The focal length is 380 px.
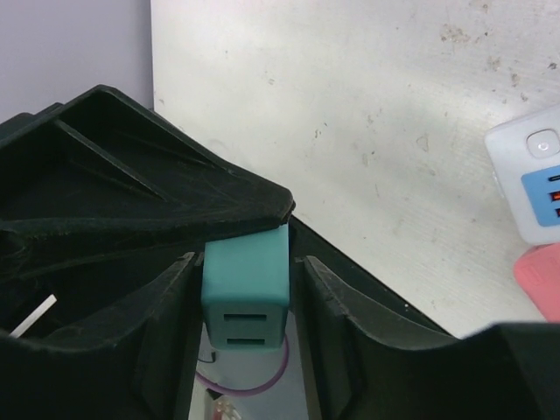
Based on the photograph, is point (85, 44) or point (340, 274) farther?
point (85, 44)

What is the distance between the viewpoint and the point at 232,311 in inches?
4.64

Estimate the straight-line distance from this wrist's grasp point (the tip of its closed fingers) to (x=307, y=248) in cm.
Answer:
30.8

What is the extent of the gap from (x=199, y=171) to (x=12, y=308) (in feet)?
0.286

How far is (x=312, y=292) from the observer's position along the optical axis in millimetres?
103

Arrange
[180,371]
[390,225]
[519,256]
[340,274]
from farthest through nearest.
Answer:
1. [340,274]
2. [390,225]
3. [519,256]
4. [180,371]

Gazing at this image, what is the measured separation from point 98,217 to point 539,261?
10.68 inches

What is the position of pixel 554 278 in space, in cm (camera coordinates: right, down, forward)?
(17.7, 4.5, 25.5)

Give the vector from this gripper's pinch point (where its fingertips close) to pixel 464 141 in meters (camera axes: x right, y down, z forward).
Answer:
(0.148, -0.069, 0.139)

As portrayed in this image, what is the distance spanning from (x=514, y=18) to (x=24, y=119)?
277mm

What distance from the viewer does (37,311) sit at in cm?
14.6

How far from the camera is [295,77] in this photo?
39.2 cm

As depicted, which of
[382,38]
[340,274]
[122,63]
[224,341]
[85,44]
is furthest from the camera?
[122,63]

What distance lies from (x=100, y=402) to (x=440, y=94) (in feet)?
0.984

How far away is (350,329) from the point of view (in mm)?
72

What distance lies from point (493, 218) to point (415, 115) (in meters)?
0.098

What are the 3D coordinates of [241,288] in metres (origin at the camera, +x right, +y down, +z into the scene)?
(-0.012, 0.023, 0.114)

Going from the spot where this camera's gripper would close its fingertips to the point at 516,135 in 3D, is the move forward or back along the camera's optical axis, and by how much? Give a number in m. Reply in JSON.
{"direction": "forward", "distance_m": 0.086}

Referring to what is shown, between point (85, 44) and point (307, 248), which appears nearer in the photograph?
point (307, 248)

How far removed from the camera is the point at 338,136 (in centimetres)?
37.3

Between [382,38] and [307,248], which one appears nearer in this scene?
[382,38]

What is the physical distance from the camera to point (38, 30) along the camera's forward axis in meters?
0.494

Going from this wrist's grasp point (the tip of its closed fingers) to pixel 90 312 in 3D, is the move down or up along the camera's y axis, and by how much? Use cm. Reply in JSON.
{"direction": "down", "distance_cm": 2.3}

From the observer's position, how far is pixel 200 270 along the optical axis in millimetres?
127

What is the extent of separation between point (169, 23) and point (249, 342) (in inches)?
21.04

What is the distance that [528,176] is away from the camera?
0.236 meters

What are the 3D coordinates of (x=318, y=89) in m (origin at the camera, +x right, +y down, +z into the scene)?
(0.037, -0.118, 0.374)
